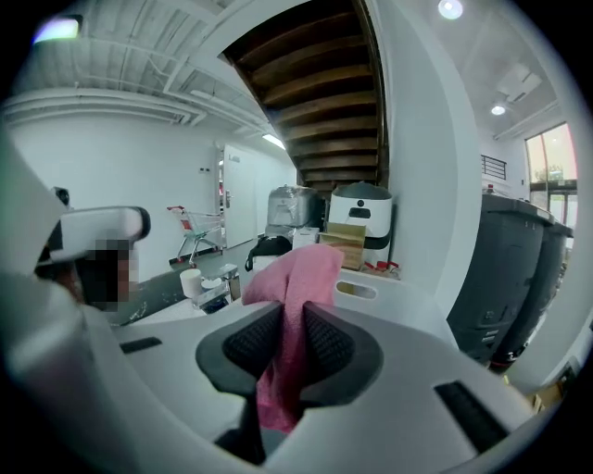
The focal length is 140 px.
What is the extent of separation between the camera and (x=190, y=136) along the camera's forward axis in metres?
1.667

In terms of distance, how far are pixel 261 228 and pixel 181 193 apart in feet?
6.650

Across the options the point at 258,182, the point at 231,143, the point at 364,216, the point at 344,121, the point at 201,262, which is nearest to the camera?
the point at 364,216

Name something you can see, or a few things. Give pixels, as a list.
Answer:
- pink towel [298,270]

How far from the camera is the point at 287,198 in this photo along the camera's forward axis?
140.2cm

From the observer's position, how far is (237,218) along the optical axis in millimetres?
2742

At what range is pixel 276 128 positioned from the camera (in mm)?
1510

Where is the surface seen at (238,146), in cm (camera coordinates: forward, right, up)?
(251.1, -116.7, 179.4)

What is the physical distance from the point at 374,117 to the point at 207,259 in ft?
9.777

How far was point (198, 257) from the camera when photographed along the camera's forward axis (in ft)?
6.822

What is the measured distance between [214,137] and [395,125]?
274.9 cm

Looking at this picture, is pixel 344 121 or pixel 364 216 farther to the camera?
pixel 344 121

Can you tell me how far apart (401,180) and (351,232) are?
0.666m

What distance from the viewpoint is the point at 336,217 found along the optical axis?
44.30 inches

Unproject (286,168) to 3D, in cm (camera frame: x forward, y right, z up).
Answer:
(408.5, -25.2, 198.6)

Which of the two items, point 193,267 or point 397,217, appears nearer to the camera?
point 397,217

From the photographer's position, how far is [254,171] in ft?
9.789

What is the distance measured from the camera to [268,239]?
122.2cm
